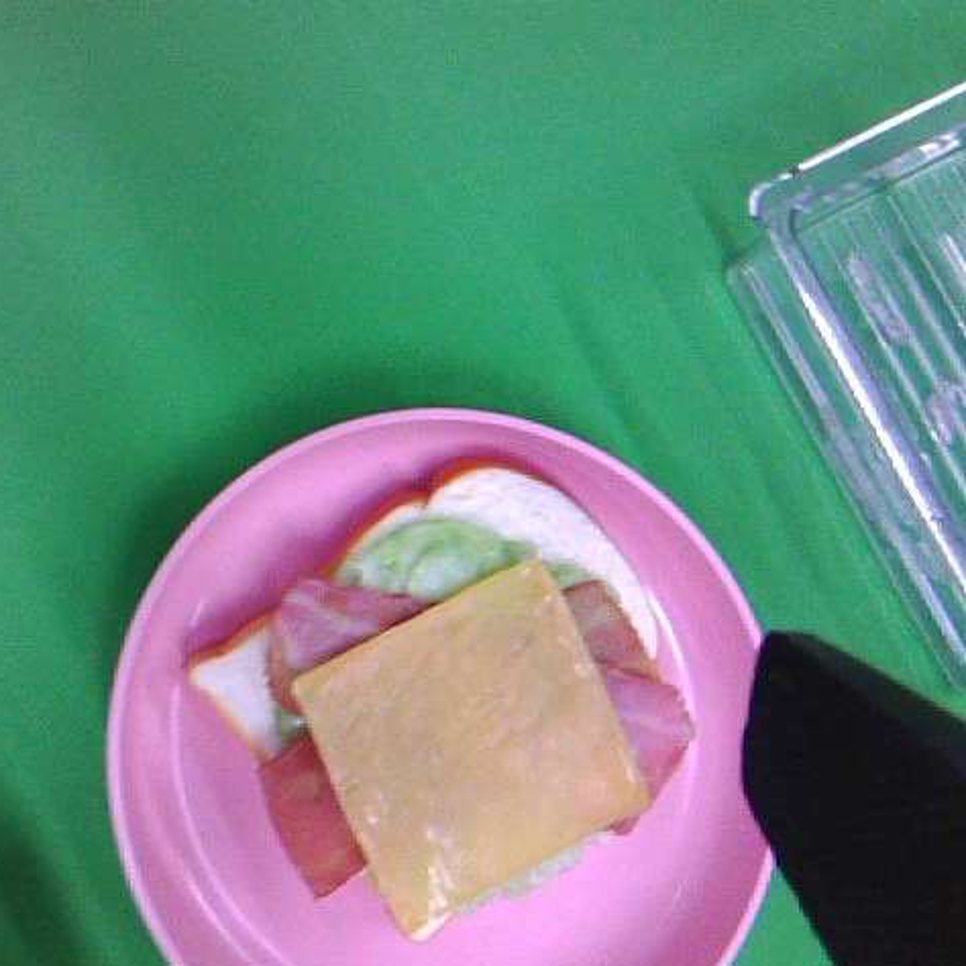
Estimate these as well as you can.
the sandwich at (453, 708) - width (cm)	13.5
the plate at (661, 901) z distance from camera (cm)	32.5
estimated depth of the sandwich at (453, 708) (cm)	30.1
